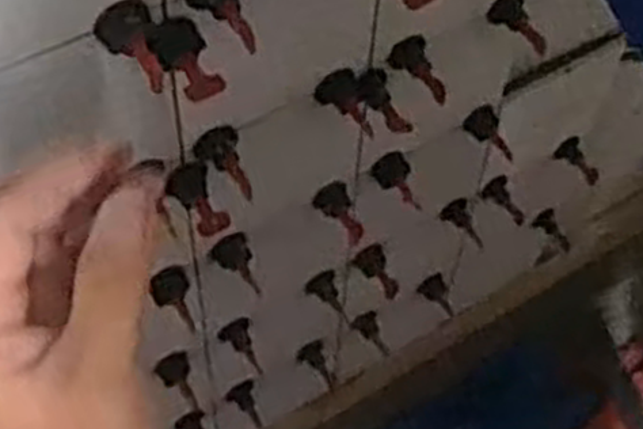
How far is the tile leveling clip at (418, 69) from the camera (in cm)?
76.6
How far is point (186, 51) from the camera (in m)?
0.586
